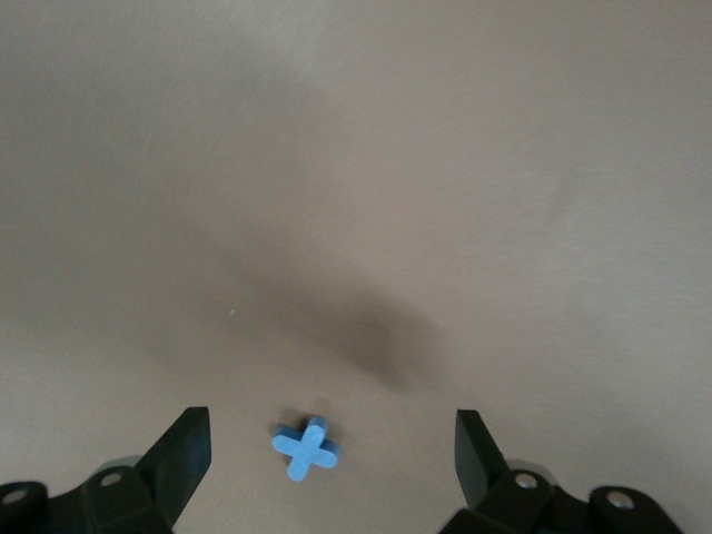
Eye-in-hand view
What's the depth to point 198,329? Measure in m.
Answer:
It's 0.185 meters away.
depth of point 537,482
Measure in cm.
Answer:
About 10.4 centimeters from the camera.
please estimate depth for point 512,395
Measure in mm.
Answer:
It's about 181 millimeters away.
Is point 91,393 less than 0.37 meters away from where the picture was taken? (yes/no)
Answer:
yes
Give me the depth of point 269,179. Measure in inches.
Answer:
About 6.7 inches.
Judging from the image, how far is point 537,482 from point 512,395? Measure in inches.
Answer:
3.2 inches
